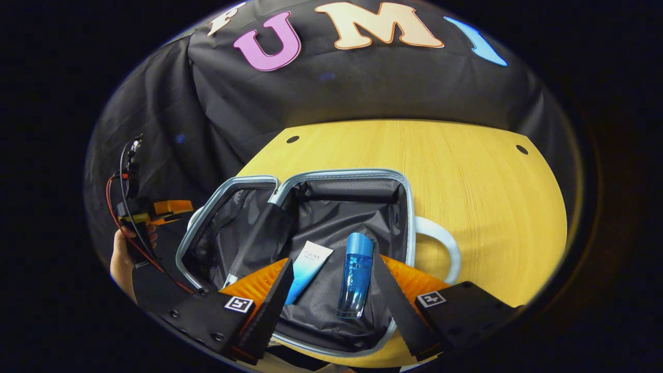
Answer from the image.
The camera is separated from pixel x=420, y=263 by 22 cm.
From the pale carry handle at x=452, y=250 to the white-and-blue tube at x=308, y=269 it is 23 cm.
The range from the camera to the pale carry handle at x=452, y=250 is 17 cm.
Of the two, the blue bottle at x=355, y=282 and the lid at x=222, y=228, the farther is the lid.
